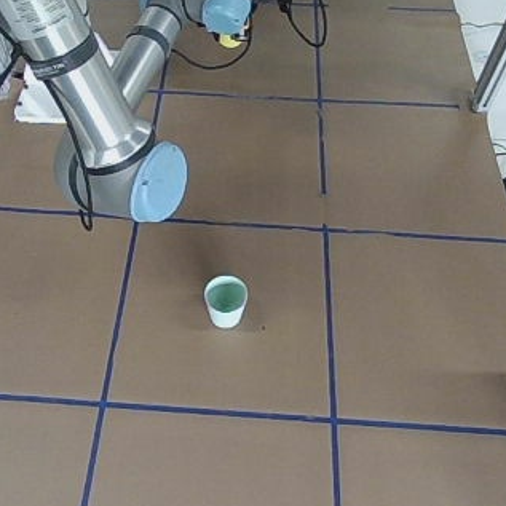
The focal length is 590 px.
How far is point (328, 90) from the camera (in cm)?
148.8
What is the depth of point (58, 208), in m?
1.262
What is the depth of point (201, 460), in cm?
96.8
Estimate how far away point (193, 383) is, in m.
1.043
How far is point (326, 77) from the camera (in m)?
1.513
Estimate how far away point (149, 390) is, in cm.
103.6
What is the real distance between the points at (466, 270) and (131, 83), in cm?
74.4
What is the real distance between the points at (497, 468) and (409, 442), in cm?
14.2
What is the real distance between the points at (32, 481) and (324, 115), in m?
1.016
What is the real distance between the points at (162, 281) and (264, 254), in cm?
21.4
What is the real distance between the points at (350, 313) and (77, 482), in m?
0.568
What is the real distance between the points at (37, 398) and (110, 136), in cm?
50.7
